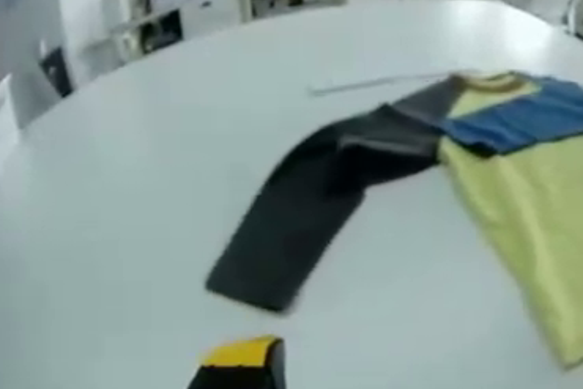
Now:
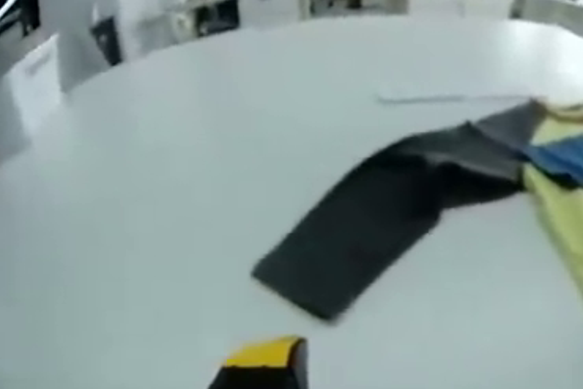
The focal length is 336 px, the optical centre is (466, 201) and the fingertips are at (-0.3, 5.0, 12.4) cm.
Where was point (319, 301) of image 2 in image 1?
[270, 296]
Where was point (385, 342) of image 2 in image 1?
[325, 326]
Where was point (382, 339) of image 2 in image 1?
[322, 324]
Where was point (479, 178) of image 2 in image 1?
[391, 157]
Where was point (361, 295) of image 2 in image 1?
[304, 283]
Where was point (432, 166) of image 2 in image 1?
[339, 149]
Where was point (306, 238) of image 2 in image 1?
[248, 237]
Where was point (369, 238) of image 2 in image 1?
[302, 230]
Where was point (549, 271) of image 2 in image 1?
[469, 242]
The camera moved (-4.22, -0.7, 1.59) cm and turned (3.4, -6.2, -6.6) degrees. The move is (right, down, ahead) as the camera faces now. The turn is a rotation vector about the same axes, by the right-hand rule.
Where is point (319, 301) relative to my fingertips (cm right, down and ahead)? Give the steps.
Same point in image 1: (270, 296)
Lens distortion: too large to triangulate
Depth ~ 22.0 cm
Right of the camera ~ -10.7 cm
Down from the camera ~ 7.3 cm
From the fingertips = (right, down, depth) - fingertips = (-10.7, 7.3, 22.0) - (-0.3, 5.0, 12.4) = (-10.4, 2.3, 9.6) cm
Would the fingertips close on that exact spot? no
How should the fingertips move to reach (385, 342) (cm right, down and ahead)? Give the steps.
Same point in image 1: (325, 326)
Lens distortion: too large to triangulate
Depth ~ 20.8 cm
Right of the camera ~ -5.5 cm
Down from the camera ~ 9.6 cm
From the fingertips = (right, down, depth) - fingertips = (-5.5, 9.6, 20.8) - (-0.3, 5.0, 12.4) = (-5.2, 4.6, 8.4) cm
Would the fingertips close on that exact spot? no
